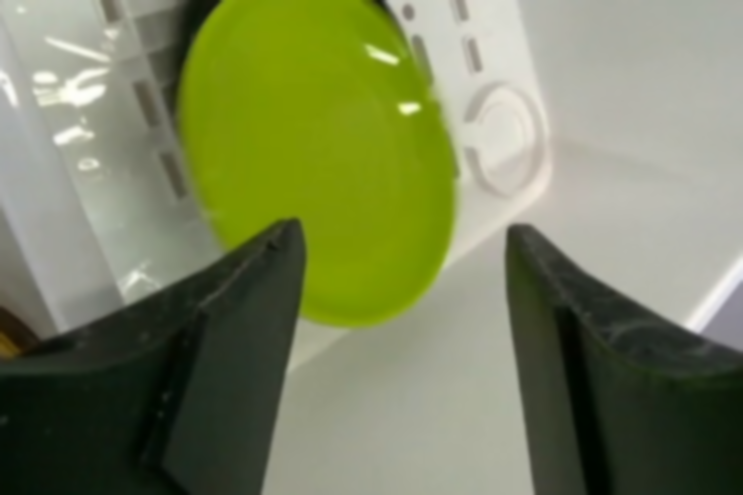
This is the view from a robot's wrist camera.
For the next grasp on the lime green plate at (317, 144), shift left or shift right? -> Left.
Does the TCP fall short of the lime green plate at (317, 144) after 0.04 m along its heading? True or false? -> True.
